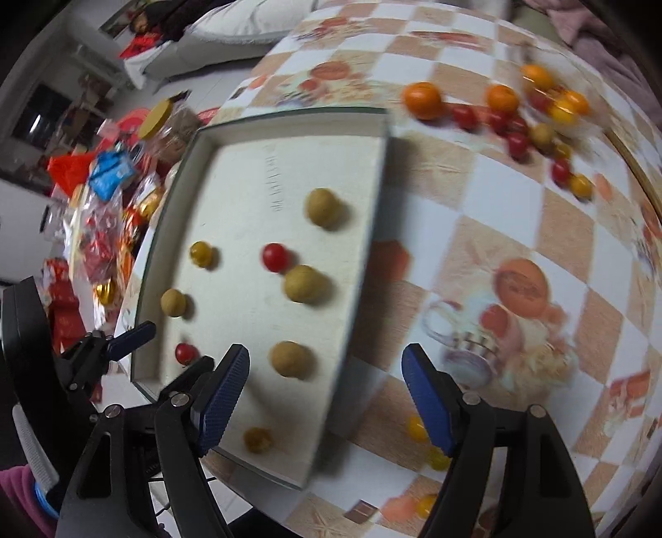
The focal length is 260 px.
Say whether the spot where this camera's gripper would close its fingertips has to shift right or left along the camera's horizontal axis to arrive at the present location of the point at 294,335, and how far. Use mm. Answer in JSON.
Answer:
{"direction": "left", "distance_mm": 23}

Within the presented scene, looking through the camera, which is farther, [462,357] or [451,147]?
[451,147]

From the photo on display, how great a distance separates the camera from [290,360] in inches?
6.47

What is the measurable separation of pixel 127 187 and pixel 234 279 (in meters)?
0.572

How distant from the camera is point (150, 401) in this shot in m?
0.184

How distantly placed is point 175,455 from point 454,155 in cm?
24.3

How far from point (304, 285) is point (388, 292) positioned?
58 mm

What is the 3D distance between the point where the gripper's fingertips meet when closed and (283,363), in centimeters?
4.9

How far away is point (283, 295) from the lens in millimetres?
192

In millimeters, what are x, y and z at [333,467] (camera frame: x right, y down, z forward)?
(7, 147, 164)

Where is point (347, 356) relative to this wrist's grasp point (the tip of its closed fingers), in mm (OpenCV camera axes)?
(15, 16, 46)

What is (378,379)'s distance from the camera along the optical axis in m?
0.166

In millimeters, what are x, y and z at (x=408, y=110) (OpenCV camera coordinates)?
(73, -150, 176)

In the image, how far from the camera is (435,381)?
8.4cm

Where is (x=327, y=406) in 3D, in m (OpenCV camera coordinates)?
(0.002, 0.075, 0.142)

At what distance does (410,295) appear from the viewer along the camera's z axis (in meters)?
0.168

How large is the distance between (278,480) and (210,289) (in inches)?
6.70

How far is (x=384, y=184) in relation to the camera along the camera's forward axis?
18.4 centimetres

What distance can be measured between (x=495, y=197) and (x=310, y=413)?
217mm

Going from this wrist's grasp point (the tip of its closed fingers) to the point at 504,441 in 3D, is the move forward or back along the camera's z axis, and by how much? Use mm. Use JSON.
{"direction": "back", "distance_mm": 70}

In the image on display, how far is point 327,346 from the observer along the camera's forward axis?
177 millimetres

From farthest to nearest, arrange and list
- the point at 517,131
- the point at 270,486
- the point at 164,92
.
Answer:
the point at 164,92
the point at 270,486
the point at 517,131

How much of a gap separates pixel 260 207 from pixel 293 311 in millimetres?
95

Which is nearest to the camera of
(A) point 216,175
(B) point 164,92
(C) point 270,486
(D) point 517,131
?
(D) point 517,131

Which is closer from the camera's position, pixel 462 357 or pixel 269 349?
pixel 462 357

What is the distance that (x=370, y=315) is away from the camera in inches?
6.86

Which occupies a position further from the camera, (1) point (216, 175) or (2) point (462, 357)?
(1) point (216, 175)
